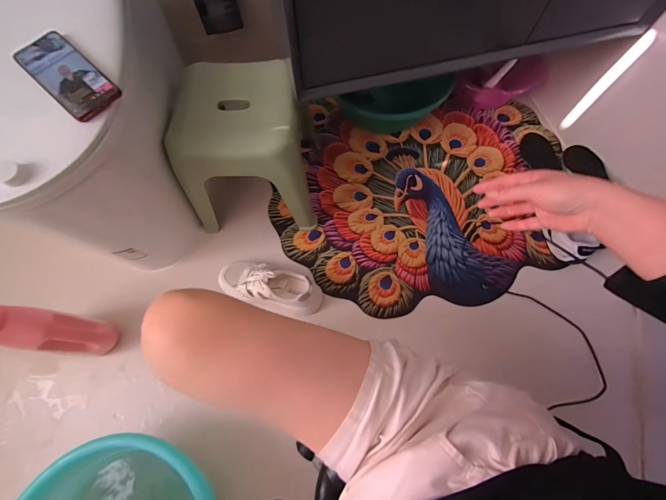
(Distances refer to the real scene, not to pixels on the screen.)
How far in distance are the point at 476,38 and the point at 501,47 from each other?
6.5 centimetres

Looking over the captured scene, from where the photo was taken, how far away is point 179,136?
0.616 meters

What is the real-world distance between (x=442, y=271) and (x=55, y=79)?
84.3 centimetres

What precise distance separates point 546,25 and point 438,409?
102.4cm

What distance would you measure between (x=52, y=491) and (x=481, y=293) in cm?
99.0

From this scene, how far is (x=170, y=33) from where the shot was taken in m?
0.819

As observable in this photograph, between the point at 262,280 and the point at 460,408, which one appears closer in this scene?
the point at 460,408

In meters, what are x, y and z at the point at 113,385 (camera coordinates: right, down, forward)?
(-0.533, 0.327, 0.739)

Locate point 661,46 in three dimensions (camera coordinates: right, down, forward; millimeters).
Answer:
(746, -464, 710)

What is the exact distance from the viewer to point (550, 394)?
0.680m

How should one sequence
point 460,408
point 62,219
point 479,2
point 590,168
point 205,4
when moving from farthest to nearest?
point 590,168, point 205,4, point 479,2, point 62,219, point 460,408

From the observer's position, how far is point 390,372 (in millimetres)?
361

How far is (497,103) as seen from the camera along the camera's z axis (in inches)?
37.60

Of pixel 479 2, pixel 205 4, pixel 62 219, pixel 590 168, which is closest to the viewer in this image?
pixel 62 219

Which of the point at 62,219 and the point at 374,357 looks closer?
the point at 374,357

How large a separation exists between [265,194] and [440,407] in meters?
0.711

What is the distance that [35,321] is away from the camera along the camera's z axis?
1.827 feet

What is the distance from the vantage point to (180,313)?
292mm

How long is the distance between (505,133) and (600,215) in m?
0.793

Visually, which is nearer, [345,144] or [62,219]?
[62,219]

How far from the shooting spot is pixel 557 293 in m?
0.780

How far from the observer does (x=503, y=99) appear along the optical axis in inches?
37.25

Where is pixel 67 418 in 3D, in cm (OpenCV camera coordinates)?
(-60.2, 38.1, 69.0)
